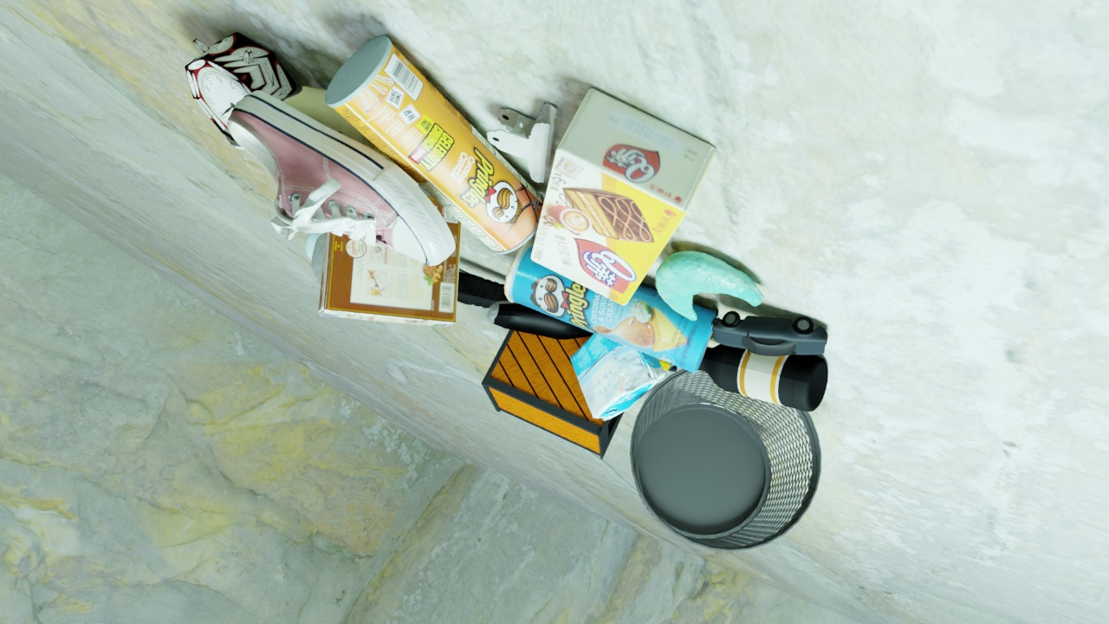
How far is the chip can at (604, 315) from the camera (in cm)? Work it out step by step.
Opposite edges: (509, 267), (709, 340)
Actual span across the line of sight ≈ 23.5 cm
Span in pixels = √((709 − 509)² + (340 − 267)²) = 213 px
Focal length ≈ 800 px
Distance = focal length × actual span / span in pixels = 800 × 23.5 / 213 = 88.3 cm
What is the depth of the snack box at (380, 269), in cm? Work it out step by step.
Opposite edges: (320, 272), (459, 272)
Actual span across the line of sight ≈ 15.4 cm
Span in pixels = 459 − 320 = 139 px
Distance = focal length × actual span / span in pixels = 800 × 15.4 / 139 = 88.6 cm
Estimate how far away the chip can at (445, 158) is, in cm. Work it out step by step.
Opposite edges: (347, 58), (529, 240)
Actual span across the line of sight ≈ 23.4 cm
Span in pixels = √((529 − 347)² + (240 − 58)²) = 257 px
Distance = focal length × actual span / span in pixels = 800 × 23.4 / 257 = 72.8 cm
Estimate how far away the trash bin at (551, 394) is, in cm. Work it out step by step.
Opposite edges: (494, 358), (621, 416)
Actual span across the line of sight ≈ 19.6 cm
Span in pixels = √((621 − 494)² + (416 − 358)²) = 140 px
Distance = focal length × actual span / span in pixels = 800 × 19.6 / 140 = 112.0 cm
